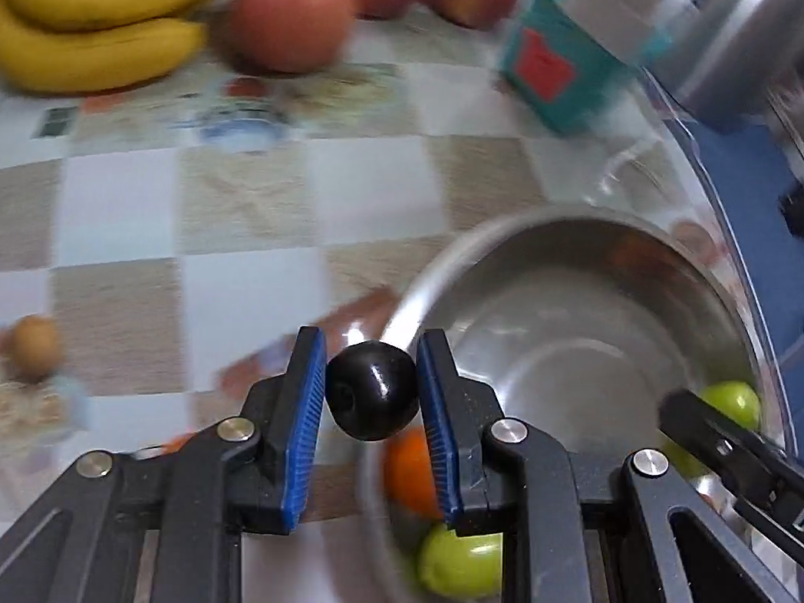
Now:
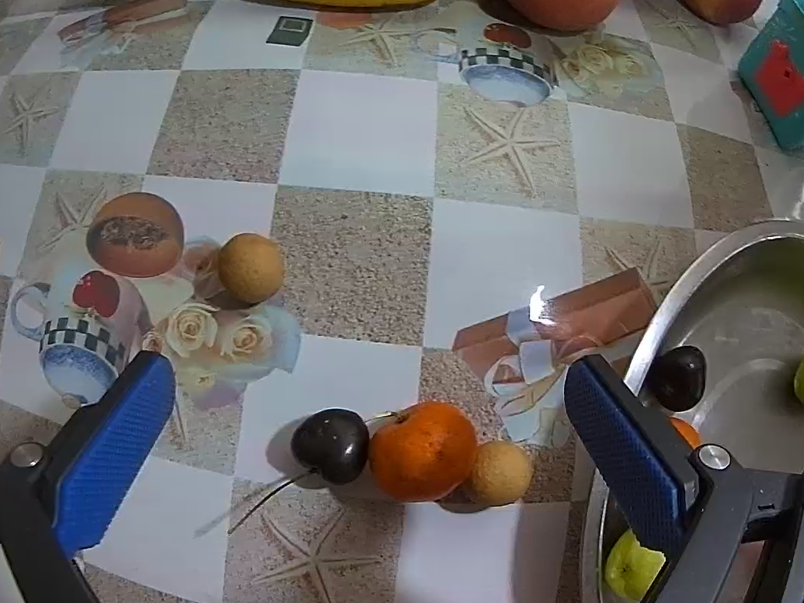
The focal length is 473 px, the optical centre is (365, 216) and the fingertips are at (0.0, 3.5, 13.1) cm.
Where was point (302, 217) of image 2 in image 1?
[76, 293]
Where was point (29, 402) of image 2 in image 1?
out of view
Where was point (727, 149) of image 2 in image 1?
[488, 148]
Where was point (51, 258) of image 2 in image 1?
out of view
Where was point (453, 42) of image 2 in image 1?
[193, 106]
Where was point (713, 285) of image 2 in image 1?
[476, 283]
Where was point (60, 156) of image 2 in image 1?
out of view
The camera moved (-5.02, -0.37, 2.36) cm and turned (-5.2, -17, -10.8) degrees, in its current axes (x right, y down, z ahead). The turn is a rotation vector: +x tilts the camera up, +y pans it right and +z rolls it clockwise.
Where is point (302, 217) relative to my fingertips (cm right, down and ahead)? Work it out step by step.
Match in image 1: (76, 293)
Lens distortion: too large to triangulate
Depth ~ 19.6 cm
Right of the camera = (x - centre x) * depth / focal length = (302 - 365) * 19.6 / 473 = -2.6 cm
Down from the camera = (y - centre y) * depth / focal length = (217 - 216) * 19.6 / 473 = 0.0 cm
Offset = (right, down, depth) - fingertips = (-2.6, 0.0, 19.6) - (0.0, 3.5, 13.1) = (-2.6, -3.5, 6.5) cm
Would closing now pinch that exact spot? no
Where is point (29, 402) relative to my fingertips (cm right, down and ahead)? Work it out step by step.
Match in image 1: out of view, so can't triangulate
Depth ~ 16.6 cm
Right of the camera ~ -15.6 cm
Down from the camera ~ 8.6 cm
Offset = (right, down, depth) - fingertips = (-15.6, 8.6, 16.6) - (0.0, 3.5, 13.1) = (-15.6, 5.1, 3.5) cm
Would closing now pinch that exact spot? no
